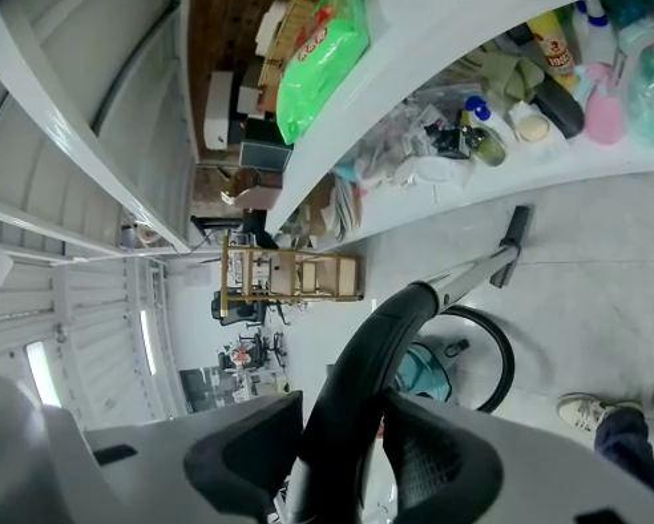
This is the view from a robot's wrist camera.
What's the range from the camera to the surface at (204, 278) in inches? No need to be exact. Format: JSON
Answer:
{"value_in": 191}
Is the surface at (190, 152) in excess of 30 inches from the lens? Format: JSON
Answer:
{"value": true}
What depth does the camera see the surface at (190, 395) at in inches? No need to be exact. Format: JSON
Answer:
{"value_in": 168}
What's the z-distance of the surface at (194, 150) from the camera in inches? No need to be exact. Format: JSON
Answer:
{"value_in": 42}
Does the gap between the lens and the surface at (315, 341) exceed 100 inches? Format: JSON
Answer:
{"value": false}
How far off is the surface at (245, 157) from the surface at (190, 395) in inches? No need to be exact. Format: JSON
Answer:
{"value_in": 255}
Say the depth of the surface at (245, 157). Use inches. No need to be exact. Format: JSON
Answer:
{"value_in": 18}
